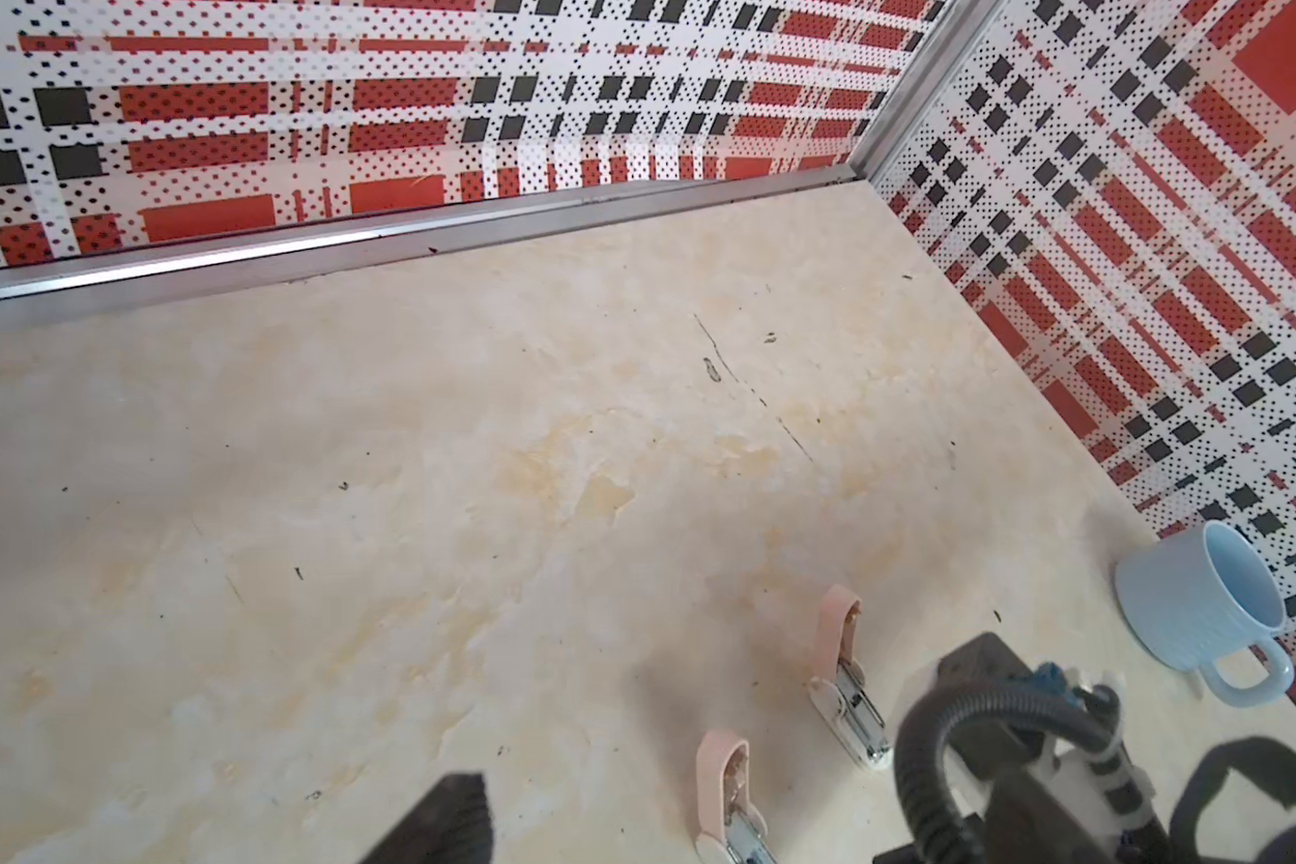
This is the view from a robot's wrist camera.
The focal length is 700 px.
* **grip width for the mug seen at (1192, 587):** 4 in.
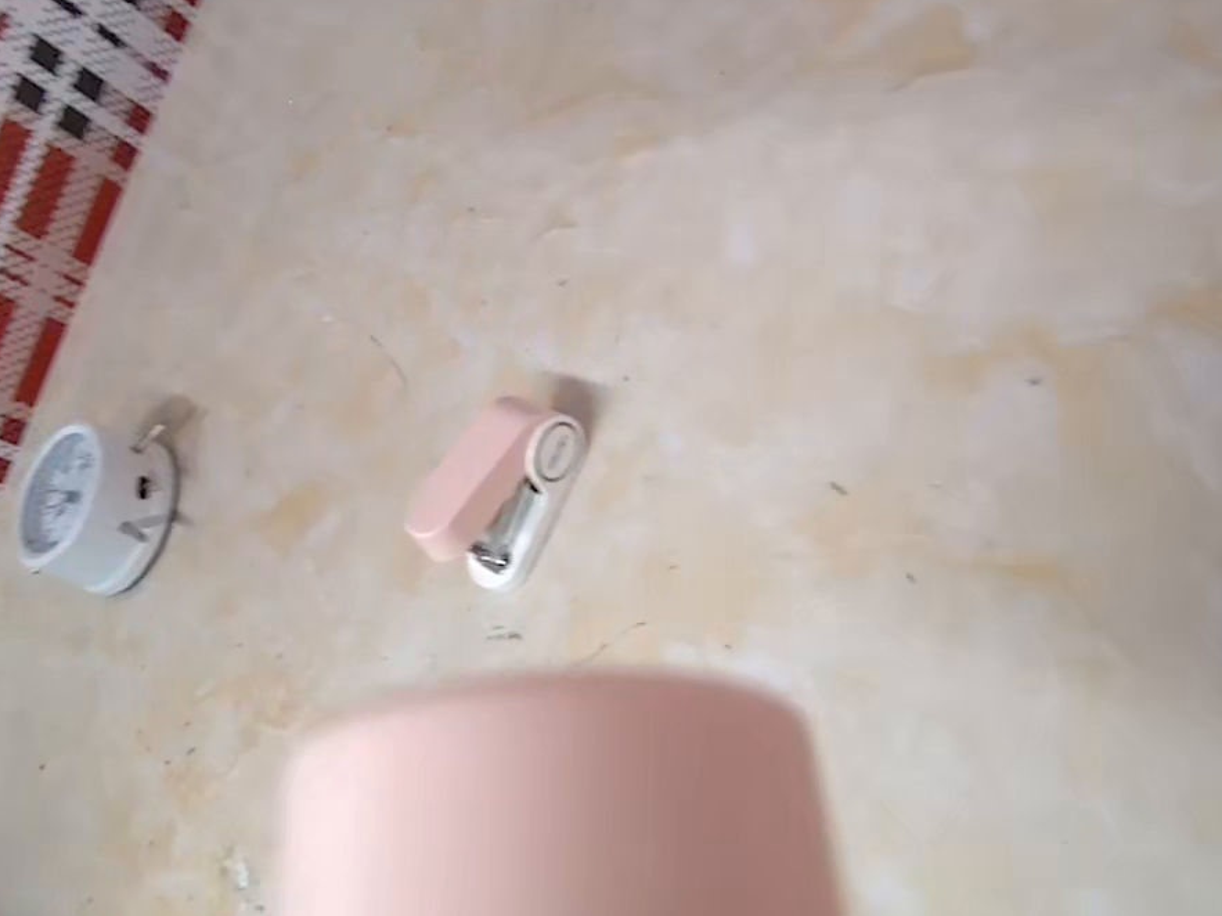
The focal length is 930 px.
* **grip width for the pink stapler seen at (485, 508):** 2 in.
